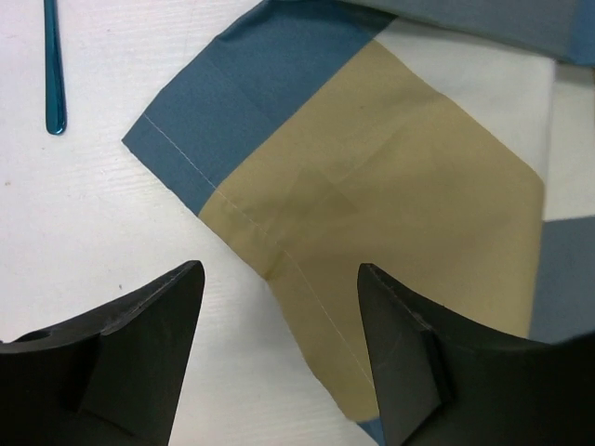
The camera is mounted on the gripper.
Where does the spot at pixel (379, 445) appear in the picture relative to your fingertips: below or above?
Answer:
below
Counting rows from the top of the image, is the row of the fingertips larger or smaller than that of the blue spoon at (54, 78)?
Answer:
larger
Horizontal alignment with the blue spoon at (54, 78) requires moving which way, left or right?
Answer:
left
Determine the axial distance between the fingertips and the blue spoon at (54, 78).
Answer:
12.1 centimetres
